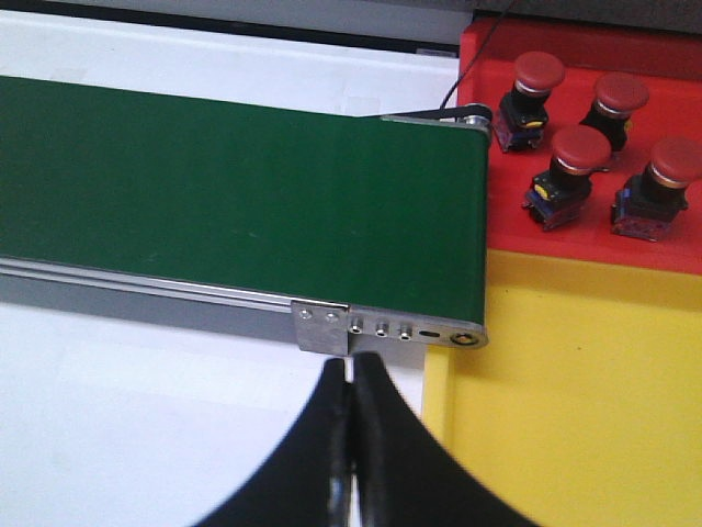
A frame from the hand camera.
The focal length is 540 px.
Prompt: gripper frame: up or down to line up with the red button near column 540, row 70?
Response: up

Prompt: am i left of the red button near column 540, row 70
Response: yes

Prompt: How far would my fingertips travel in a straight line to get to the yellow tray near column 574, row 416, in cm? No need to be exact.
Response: 28

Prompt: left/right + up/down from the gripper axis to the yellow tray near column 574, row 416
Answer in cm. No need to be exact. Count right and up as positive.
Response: (14, -15)

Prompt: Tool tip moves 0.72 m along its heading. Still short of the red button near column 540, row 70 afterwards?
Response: no

